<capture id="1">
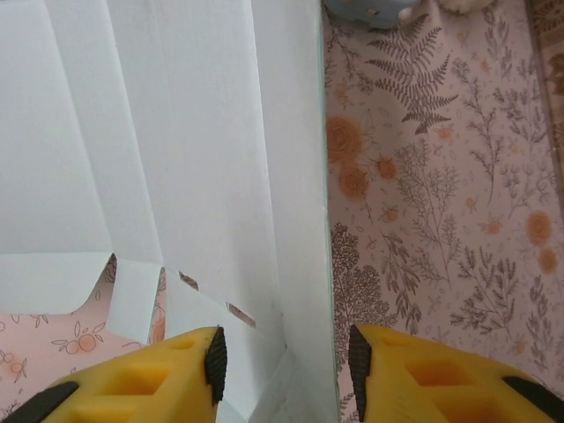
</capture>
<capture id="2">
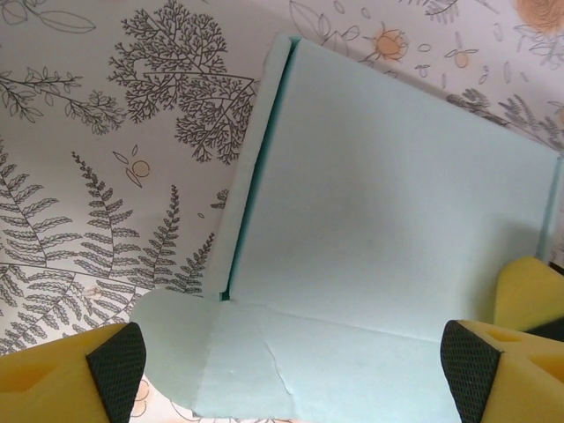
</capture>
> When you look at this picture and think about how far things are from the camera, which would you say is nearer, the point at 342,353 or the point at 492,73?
The point at 342,353
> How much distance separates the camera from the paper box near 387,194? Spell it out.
Fifteen centimetres
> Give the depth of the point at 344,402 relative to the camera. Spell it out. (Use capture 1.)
Thirty-two centimetres
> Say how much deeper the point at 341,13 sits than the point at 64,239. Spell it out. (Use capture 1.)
Nine centimetres
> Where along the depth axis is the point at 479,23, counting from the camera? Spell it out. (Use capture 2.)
Twenty centimetres
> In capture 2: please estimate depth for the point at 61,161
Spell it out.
Fifteen centimetres
